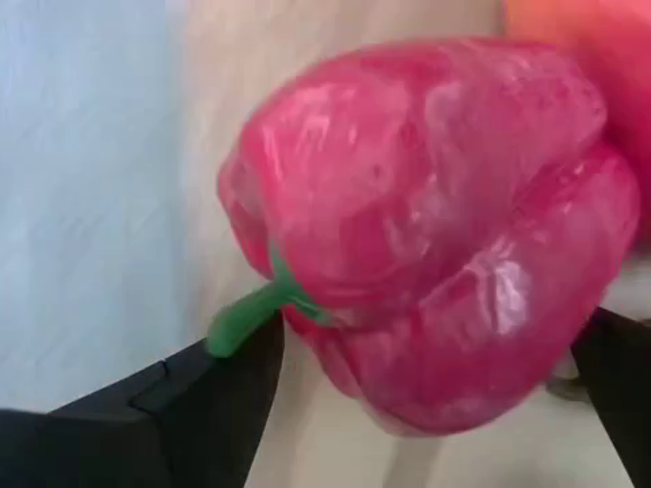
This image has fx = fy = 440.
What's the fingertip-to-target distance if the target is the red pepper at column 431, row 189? 1.9 inches.
